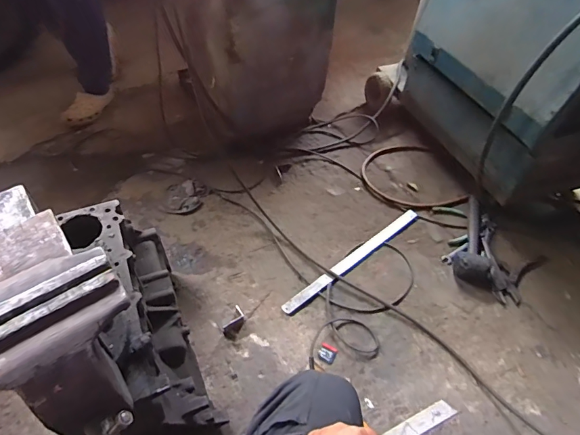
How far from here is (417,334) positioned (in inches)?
41.96

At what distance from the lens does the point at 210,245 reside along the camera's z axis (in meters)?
1.203

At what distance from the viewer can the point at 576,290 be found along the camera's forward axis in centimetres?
116.9

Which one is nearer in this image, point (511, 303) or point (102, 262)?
point (102, 262)

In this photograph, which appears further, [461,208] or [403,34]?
[403,34]

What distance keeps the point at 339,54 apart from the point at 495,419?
173.9 cm

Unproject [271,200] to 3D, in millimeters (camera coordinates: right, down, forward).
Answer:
(-62, -53, 1307)

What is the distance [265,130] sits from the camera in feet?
4.570

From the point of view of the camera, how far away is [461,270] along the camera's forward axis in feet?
3.793

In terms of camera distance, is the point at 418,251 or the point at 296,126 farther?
the point at 296,126

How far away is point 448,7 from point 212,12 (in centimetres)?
70.5

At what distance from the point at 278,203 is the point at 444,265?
1.681ft

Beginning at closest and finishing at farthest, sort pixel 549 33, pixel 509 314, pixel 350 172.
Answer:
pixel 549 33 < pixel 509 314 < pixel 350 172

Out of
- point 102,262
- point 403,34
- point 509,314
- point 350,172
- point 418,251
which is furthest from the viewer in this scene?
point 403,34

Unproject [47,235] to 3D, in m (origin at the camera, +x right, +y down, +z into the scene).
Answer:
(-0.369, 0.028, 0.593)

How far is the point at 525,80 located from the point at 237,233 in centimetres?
82.5

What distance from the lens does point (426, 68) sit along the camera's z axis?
1409mm

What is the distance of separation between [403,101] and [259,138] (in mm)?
558

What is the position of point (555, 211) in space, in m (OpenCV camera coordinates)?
(0.819, -0.017, 1.374)

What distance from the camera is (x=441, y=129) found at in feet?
4.632

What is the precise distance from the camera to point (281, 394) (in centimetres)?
63.5

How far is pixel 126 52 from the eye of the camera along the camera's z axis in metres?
1.839

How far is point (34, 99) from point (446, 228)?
162.6cm
